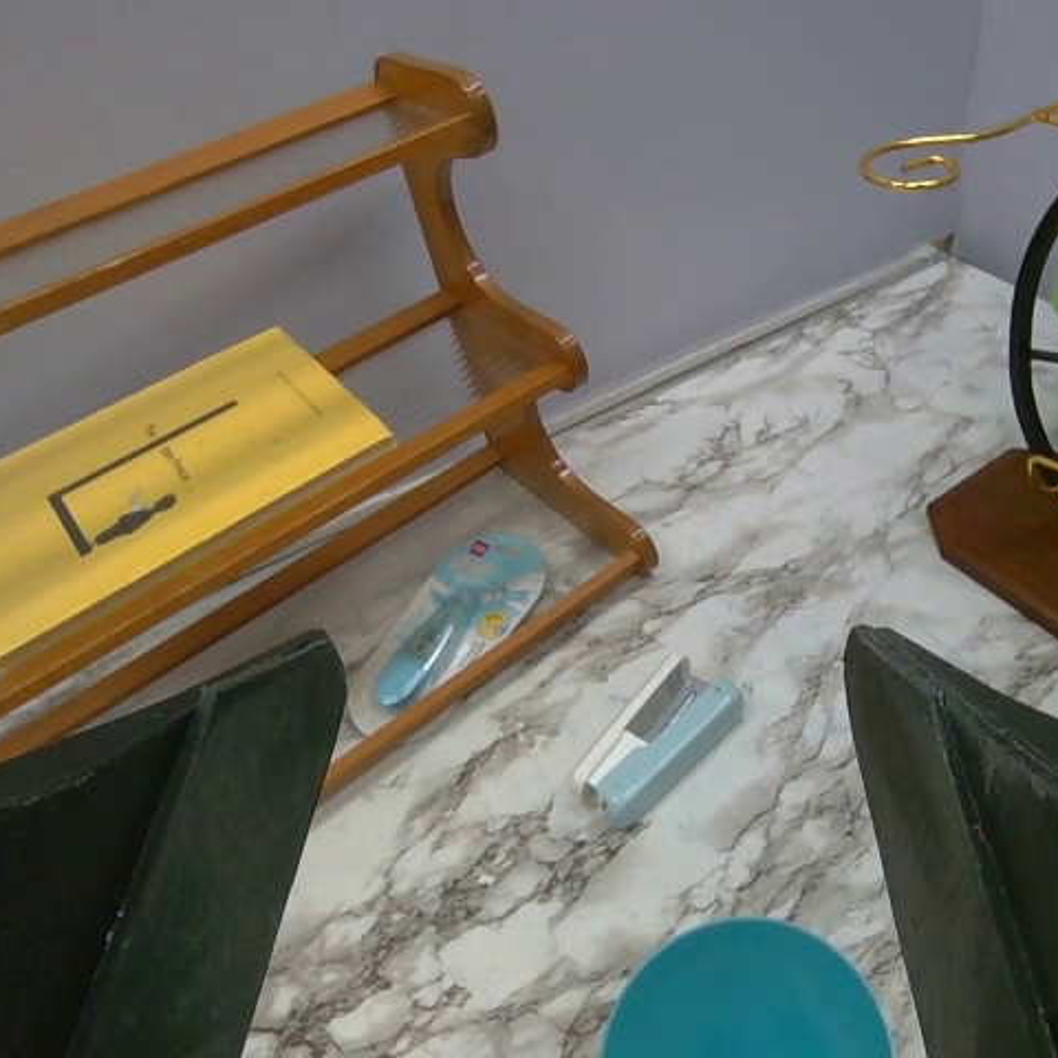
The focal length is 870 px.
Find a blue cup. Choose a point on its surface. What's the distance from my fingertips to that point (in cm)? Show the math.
Where the fingertips would meet: at (592, 648), depth ≈ 14.9 cm
Blue cup: at (741, 986), depth ≈ 27.6 cm
Ahead = object depth − fingertip depth = 27.6 − 14.9 = 12.7 cm
Right of the fingertips ≈ 4.2 cm
Down from the fingertips ≈ 12.5 cm
Distance = √(ahead² + right² + down²) = √(12.7² + 4.2² + 12.5²) = 18.3 cm
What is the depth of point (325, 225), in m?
0.555
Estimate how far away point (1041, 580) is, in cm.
52.7
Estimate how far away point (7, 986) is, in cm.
6.9
